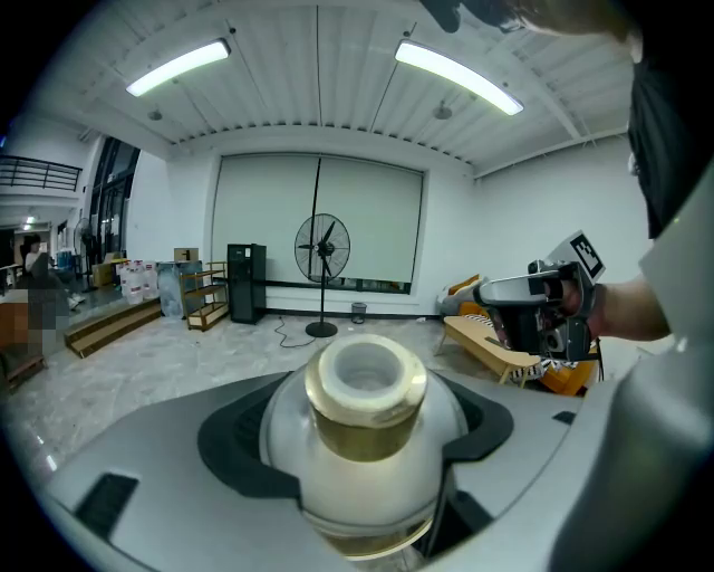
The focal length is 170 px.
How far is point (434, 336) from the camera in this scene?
235.7cm

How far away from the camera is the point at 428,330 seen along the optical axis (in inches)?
102.09

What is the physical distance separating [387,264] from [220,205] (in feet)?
10.225

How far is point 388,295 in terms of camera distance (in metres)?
2.995

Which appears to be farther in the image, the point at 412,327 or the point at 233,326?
the point at 412,327

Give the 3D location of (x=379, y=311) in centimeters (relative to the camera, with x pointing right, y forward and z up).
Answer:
(32.4, 285.3, -39.4)

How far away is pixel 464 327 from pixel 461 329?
79 millimetres

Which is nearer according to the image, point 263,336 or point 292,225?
point 263,336

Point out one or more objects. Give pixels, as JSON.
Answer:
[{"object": "container", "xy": [367, 426]}]

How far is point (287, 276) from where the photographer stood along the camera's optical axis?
2.688 metres

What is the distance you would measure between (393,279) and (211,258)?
3.276m

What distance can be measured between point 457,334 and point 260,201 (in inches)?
129.93

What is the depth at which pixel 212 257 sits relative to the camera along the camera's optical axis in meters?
2.391

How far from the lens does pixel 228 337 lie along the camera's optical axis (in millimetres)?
1687

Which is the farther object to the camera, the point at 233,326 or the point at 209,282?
the point at 209,282

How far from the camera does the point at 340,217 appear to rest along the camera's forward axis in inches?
102.78

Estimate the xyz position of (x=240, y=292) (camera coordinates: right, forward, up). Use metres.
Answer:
(-1.618, 1.993, -0.054)

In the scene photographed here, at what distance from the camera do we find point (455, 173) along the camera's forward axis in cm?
253.5
